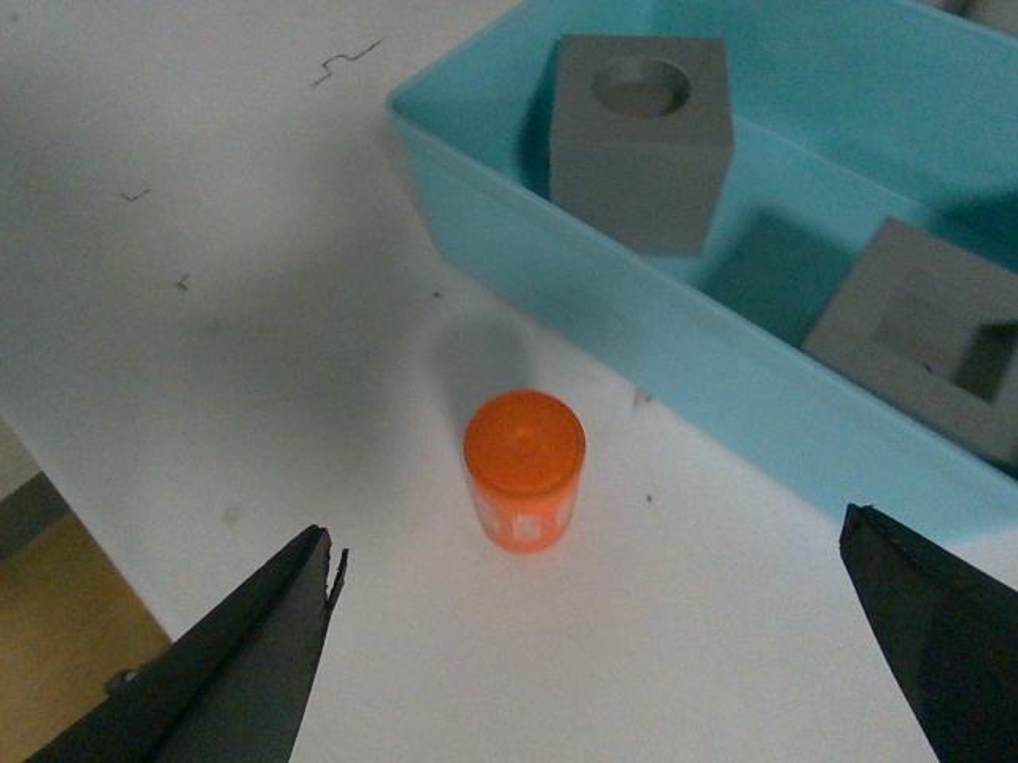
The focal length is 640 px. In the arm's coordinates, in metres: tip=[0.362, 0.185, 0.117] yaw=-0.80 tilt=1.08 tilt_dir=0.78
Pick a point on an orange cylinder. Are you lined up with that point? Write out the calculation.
Orange cylinder: pixel (525, 441)
Spot straight below the gripper: (530, 689)
Error right in the picture ≈ -0.003 m
Error up in the picture ≈ 0.076 m
Picture right, in the arm's axes = (cos(yaw), sin(yaw)) = (cos(-0.80), sin(-0.80)) = (0.697, -0.717)
Picture up, in the arm's axes = (-sin(yaw), cos(yaw)) = (0.717, 0.697)
Move = error right × picture right + error up × picture up = -0.003 × (0.697, -0.717) + 0.076 × (0.717, 0.697) = (0.052, 0.055) m
New position = tip + move = (0.362, 0.185) + (0.052, 0.055) = (0.414, 0.240) m
Length of the move = √(0.052² + 0.055²) = 0.076 m
Lined up (within 0.02 m)? 0.076 ≥ 0.02, so no
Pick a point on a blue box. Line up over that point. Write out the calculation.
Blue box: pixel (875, 104)
Spot straight below the gripper: (530, 689)
Error right in the picture ≈ 0.204 m
Error up in the picture ≈ 0.306 m
Picture right, in the arm's axes = (cos(yaw), sin(yaw)) = (cos(-0.80), sin(-0.80)) = (0.697, -0.717)
Picture up, in the arm's axes = (-sin(yaw), cos(yaw)) = (0.717, 0.697)
Move = error right × picture right + error up × picture up = 0.204 × (0.697, -0.717) + 0.306 × (0.717, 0.697) = (0.362, 0.067) m
New position = tip + move = (0.362, 0.185) + (0.362, 0.067) = (0.724, 0.252) m
Length of the move = √(0.362² + 0.067²) = 0.368 m
Lined up before moving (within 0.02 m)? 0.368 ≥ 0.02, so no
